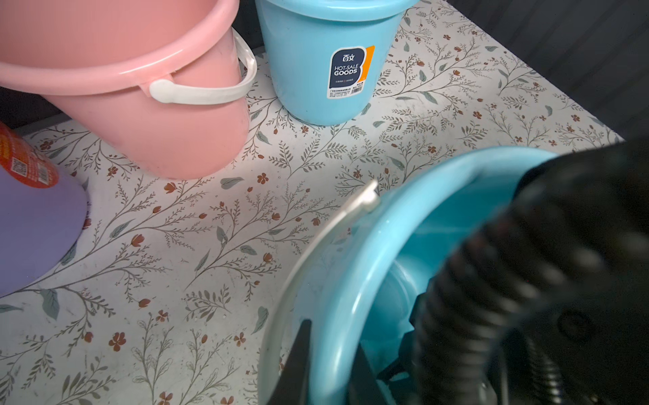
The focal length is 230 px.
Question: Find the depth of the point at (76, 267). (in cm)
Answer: About 26.9 cm.

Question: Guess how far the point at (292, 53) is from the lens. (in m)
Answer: That's 0.264 m.

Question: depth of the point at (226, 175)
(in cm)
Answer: It's 33.1 cm away.

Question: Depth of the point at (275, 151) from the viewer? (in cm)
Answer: Looks like 35.4 cm.

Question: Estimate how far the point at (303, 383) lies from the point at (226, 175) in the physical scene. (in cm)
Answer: 31.2 cm

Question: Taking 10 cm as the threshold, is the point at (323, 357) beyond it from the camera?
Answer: No

